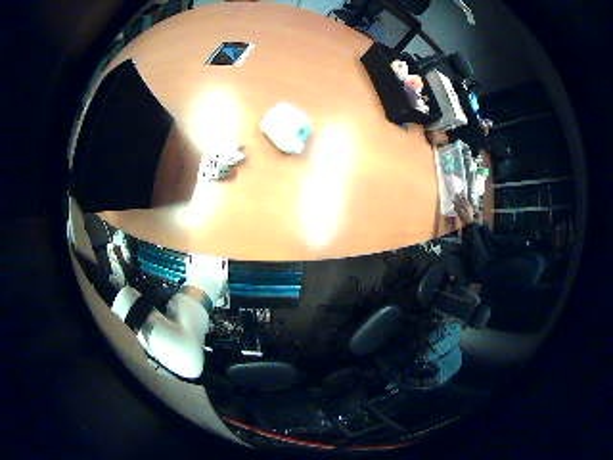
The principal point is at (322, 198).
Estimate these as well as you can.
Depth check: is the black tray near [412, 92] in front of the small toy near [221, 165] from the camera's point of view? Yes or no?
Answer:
No.
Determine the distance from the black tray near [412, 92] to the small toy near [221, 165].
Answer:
84.8 cm.
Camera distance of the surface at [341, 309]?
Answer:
125.7 cm.
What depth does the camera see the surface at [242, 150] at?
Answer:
34.8 cm.
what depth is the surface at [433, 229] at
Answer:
68.3 cm.
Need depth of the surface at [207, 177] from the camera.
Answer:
28.1 cm.
